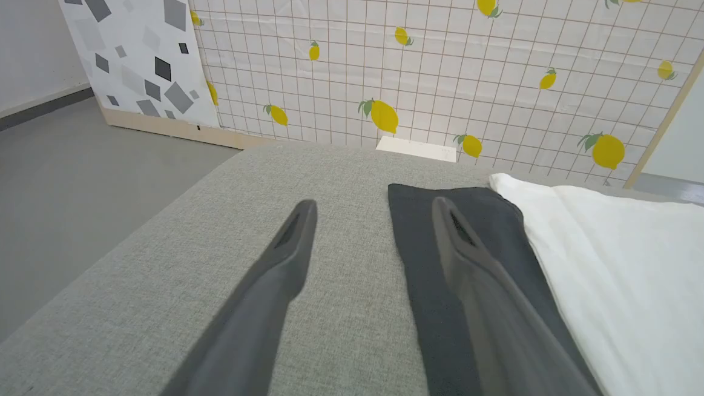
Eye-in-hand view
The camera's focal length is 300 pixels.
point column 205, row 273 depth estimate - 0.220 m
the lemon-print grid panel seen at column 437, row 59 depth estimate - 0.723 m
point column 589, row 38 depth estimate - 0.605 m
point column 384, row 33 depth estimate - 0.723 m
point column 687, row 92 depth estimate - 0.599 m
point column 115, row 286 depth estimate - 0.212 m
